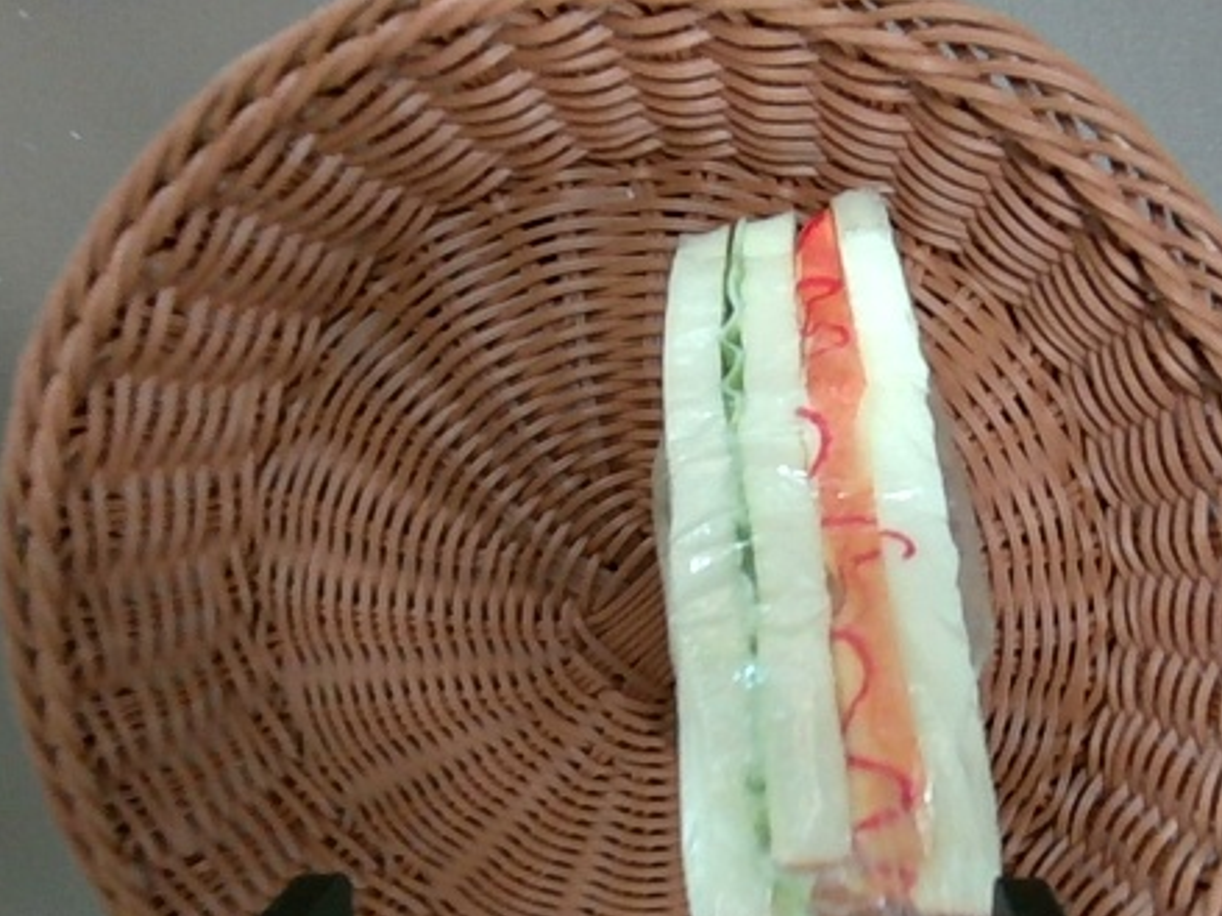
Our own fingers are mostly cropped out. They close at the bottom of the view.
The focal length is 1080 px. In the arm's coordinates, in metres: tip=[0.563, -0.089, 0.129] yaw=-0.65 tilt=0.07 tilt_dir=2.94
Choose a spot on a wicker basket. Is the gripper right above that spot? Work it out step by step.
Wicker basket: at (307, 563)
Going straight down, the gripper lands at: (681, 892)
Gap right in the image ≈ -0.112 m
Gap up in the image ≈ 0.025 m
Image right, in the arm's axes = (cos(yaw), sin(yaw)) = (cos(-0.65), sin(-0.65)) = (0.796, -0.605)
Image up, in the arm's axes = (-sin(yaw), cos(yaw)) = (0.605, 0.796)
Move = gap right × image right + gap up × image up = -0.112 × (0.796, -0.605) + 0.025 × (0.605, 0.796) = (-0.074, 0.088) m
New position = tip + move = (0.563, -0.089) + (-0.074, 0.088) = (0.489, -0.001) m
Length of the move = √((-0.074)² + 0.088²) = 0.115 m
Lined up (within 0.02 m)? 0.115 ≥ 0.02, so no
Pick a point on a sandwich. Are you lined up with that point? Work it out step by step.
Sandwich: at (825, 619)
Going straight down, the gripper lands at: (681, 892)
Gap right in the image ≈ 0.022 m
Gap up in the image ≈ 0.039 m
Image right, in the arm's axes = (cos(yaw), sin(yaw)) = (cos(-0.65), sin(-0.65)) = (0.796, -0.605)
Image up, in the arm's axes = (-sin(yaw), cos(yaw)) = (0.605, 0.796)
Move = gap right × image right + gap up × image up = 0.022 × (0.796, -0.605) + 0.039 × (0.605, 0.796) = (0.041, 0.018) m
New position = tip + move = (0.563, -0.089) + (0.041, 0.018) = (0.604, -0.071) m
Length of the move = √(0.041² + 0.018²) = 0.045 m
Lined up (within 0.02 m)? 0.045 ≥ 0.02, so no
